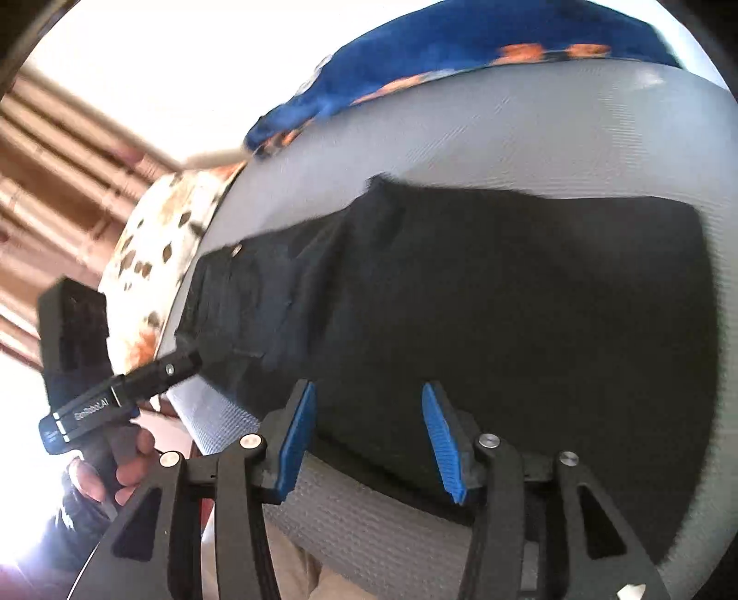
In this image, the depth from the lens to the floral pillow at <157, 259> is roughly 22.7 inches.
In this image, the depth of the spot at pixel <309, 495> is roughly 7.5 inches.
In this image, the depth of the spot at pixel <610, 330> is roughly 4.6 inches.
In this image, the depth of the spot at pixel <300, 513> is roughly 7.4 inches.
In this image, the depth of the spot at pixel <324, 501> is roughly 7.2 inches.
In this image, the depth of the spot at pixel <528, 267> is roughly 6.3 inches.
